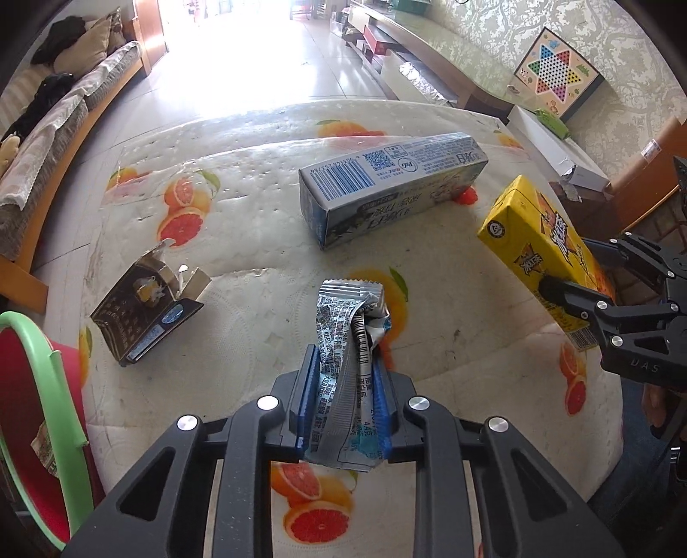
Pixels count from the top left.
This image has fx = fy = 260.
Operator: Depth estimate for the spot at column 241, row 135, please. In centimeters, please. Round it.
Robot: 21 centimeters
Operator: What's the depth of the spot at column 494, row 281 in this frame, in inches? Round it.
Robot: 7 inches
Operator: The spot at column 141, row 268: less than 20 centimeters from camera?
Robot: Yes
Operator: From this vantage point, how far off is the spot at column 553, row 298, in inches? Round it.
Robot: 5 inches
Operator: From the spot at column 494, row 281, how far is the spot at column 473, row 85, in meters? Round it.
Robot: 0.62 meters
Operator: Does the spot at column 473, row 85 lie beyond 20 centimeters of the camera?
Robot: Yes
